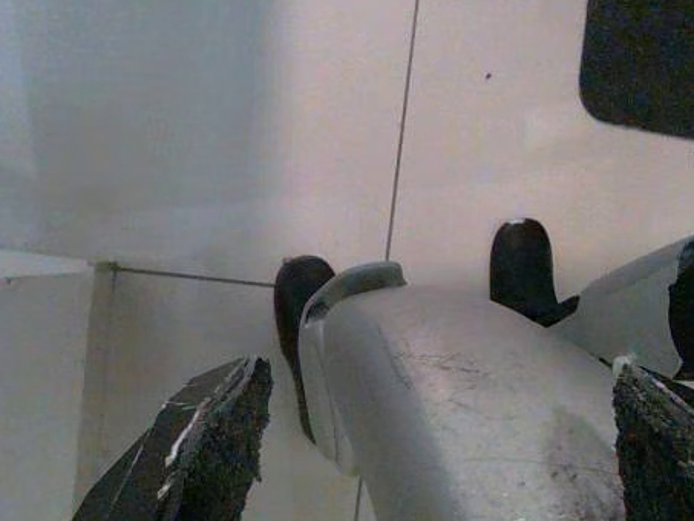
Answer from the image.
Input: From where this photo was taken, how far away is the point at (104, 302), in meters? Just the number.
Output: 0.610
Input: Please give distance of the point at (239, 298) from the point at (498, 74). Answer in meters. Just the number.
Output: 0.364
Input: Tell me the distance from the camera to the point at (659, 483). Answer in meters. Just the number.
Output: 0.092
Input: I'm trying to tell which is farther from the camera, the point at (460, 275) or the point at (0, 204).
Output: point at (460, 275)
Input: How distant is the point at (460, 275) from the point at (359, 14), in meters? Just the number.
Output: 0.288
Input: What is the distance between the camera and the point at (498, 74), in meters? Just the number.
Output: 0.676
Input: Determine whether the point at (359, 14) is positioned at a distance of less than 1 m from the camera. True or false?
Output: true
